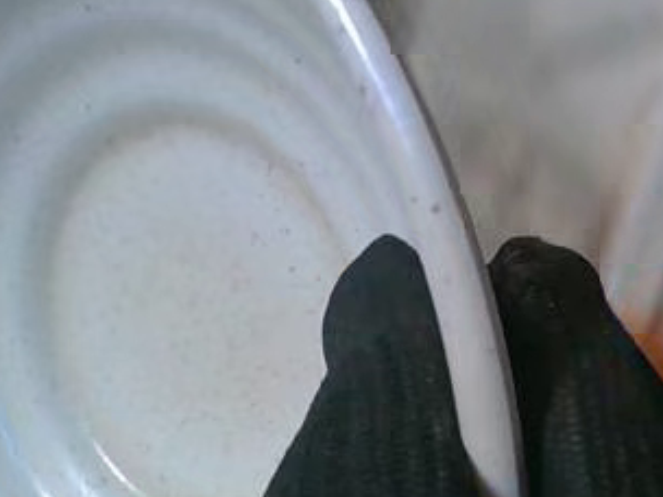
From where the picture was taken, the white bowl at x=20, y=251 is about 6.2 in away.
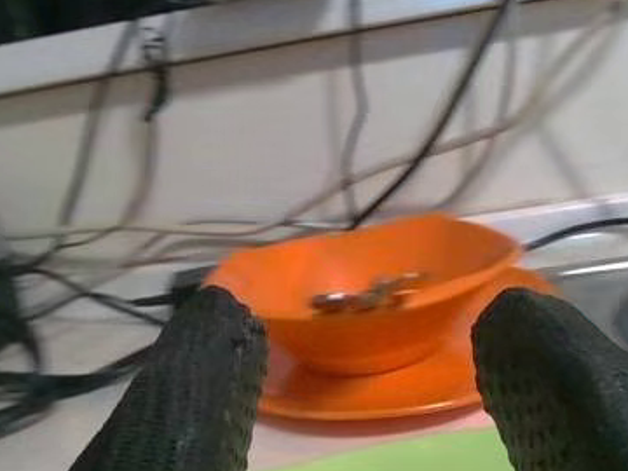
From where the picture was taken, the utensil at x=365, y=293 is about 13.6 in away.
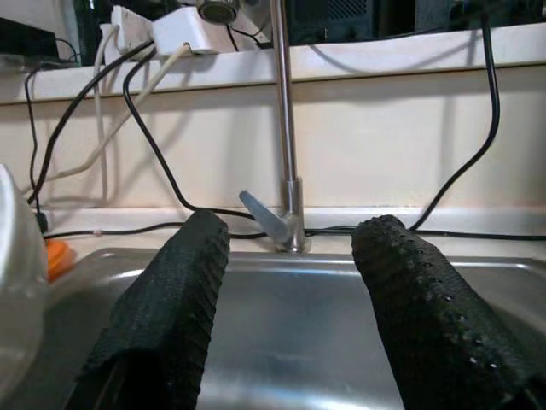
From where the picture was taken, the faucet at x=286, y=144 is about 15.1 in away.
